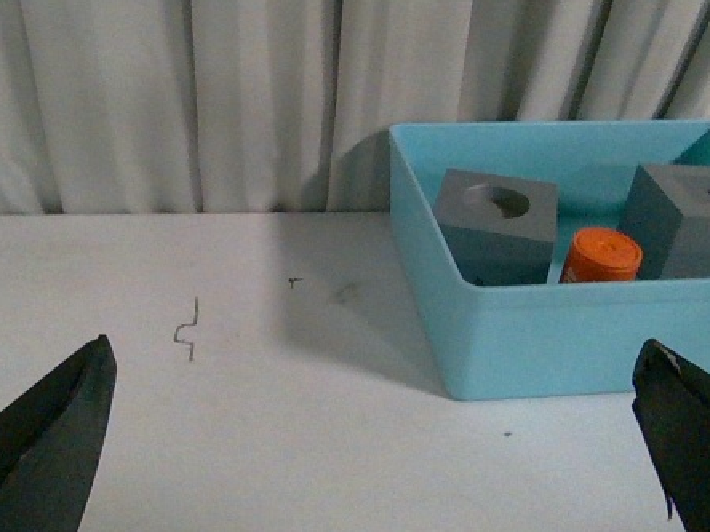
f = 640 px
Question: How far does the hand need to go straight ahead to be even with the orange cylinder? Give it in millimeters.
Answer: 284mm more.

Question: Tell me the distance from the viewpoint to the blue box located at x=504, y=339. Give it in millimeters.
Answer: I'd say 391mm.

Question: Please say if the blue box is on the left or right of the tool.
Answer: From what I can see, right.

Question: Lateral offset direction of the orange cylinder relative to the TCP: left or right?
Answer: Confirmed: right.

